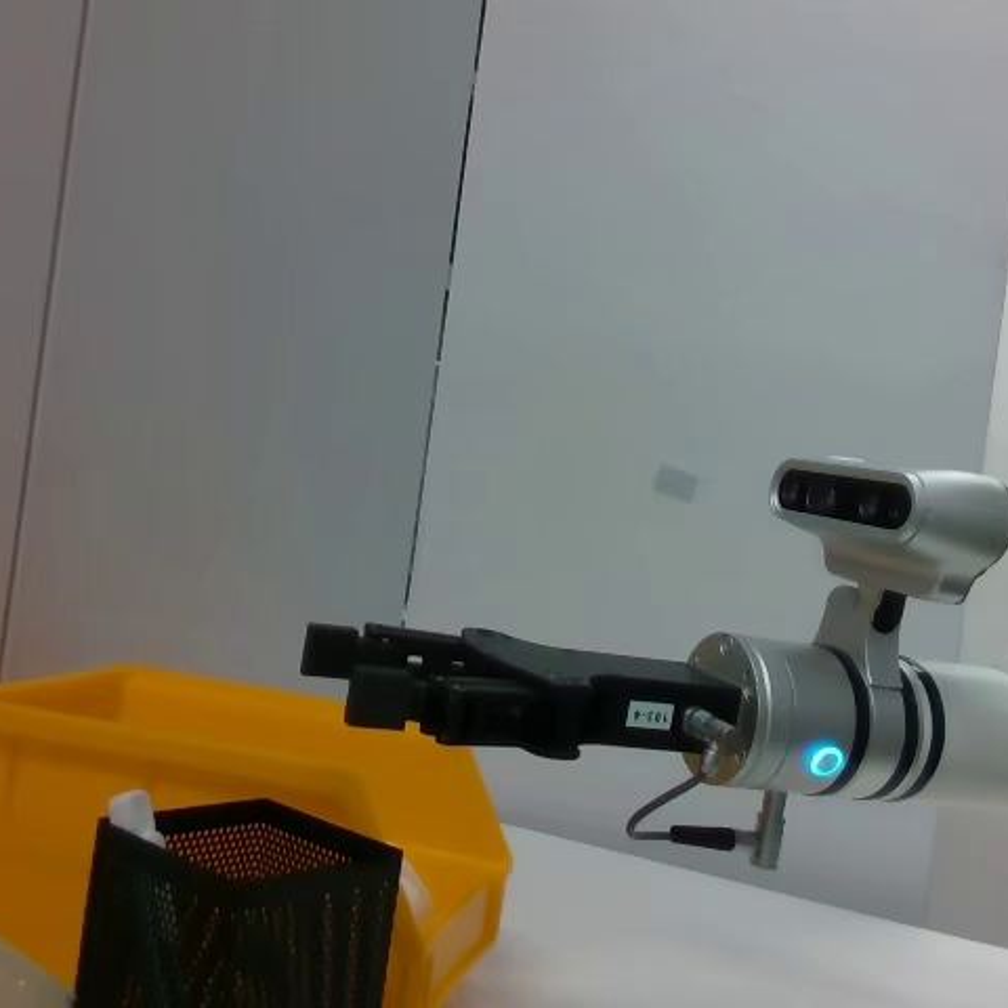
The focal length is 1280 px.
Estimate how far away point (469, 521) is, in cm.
97.3
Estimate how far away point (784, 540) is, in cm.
89.4
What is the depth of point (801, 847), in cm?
88.3
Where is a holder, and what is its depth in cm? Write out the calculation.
Pixel: (234, 914)
Edge pixels: (87, 904), (395, 904)
Apparent size = 395 - 87 = 308 px
Real size ~ 9.6 cm
Distance from the camera = focal length * real size / apparent size = 1280 * 9.6 / 308 = 39.9 cm
